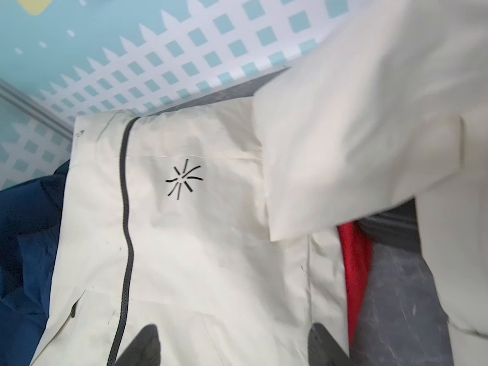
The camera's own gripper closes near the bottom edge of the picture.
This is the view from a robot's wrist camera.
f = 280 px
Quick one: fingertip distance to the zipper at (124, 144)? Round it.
14 in.

